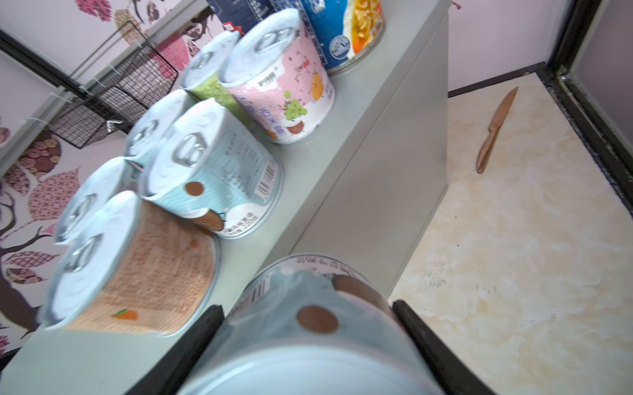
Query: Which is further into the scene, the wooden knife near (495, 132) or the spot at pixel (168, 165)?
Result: the wooden knife near (495, 132)
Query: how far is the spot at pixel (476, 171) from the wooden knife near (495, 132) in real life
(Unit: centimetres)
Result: roughly 9.6 cm
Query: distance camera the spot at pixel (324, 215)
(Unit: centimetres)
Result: roughly 17.6 cm
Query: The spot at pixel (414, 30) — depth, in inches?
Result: roughly 7.3 in
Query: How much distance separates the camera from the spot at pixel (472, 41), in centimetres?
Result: roughly 50.0 cm
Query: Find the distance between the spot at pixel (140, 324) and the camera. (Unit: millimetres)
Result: roughly 128 mm
